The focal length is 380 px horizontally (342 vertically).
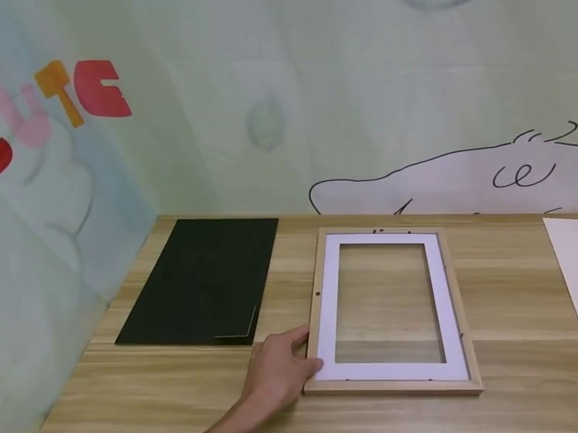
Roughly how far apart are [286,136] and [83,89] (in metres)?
0.303

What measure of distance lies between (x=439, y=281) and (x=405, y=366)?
0.171 metres

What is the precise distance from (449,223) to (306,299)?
32.2cm

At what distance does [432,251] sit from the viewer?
2.144ft

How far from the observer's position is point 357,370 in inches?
20.28

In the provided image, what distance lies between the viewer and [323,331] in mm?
569

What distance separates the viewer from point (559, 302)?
22.31 inches

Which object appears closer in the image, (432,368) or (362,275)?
(432,368)

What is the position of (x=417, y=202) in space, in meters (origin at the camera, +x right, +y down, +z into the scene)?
(0.254, -0.030, 0.729)

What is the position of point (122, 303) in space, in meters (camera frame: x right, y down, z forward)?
(-0.265, 0.156, 0.668)

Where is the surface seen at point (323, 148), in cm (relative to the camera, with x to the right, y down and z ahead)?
(6.2, -13.2, 67.2)

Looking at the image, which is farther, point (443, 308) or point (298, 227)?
point (298, 227)

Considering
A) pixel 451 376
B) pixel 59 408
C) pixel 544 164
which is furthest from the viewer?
pixel 544 164

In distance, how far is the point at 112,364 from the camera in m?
0.594

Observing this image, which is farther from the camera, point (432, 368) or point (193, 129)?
point (193, 129)

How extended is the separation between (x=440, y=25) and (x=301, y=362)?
534mm

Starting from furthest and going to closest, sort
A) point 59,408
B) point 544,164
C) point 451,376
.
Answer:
point 544,164 > point 59,408 > point 451,376

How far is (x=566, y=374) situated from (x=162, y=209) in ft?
2.489

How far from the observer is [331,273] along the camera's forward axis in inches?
25.43

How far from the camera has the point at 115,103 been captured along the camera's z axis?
0.639 meters

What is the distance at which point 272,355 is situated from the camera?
47.3 cm

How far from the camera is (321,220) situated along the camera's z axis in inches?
29.76

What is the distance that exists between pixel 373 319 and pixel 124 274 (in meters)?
0.436
